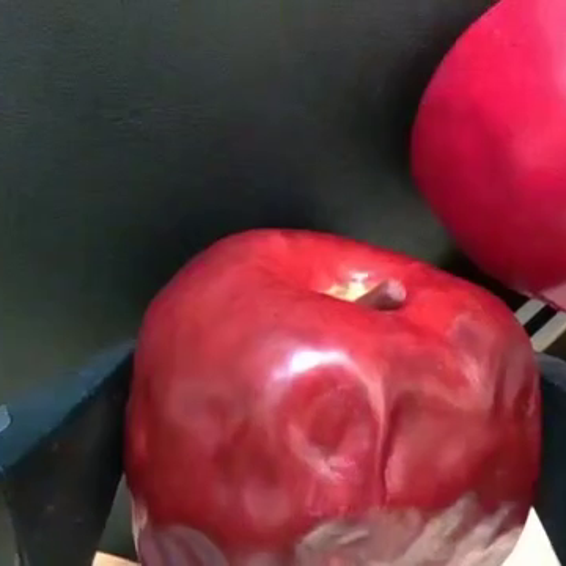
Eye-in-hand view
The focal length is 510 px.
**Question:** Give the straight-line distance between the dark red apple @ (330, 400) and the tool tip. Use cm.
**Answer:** 4.2 cm

